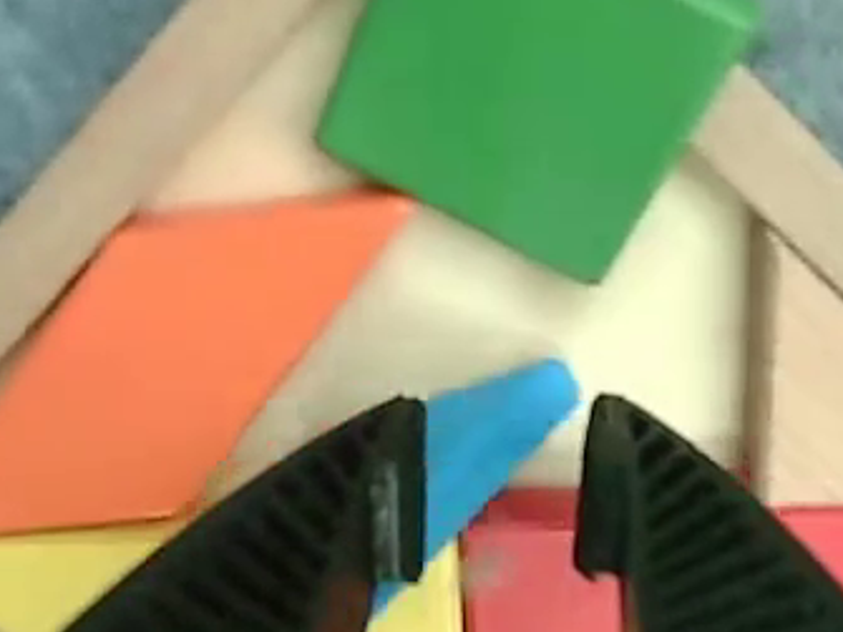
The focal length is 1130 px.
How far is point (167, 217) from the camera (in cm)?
12.9
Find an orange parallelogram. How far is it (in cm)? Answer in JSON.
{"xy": [167, 361], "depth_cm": 13.1}
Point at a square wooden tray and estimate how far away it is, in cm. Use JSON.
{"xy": [177, 56], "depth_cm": 12.2}
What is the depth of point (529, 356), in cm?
13.7
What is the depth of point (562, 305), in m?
0.135
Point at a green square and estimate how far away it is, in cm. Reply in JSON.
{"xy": [532, 56], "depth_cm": 11.4}
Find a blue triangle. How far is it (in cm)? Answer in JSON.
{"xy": [489, 426], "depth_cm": 12.7}
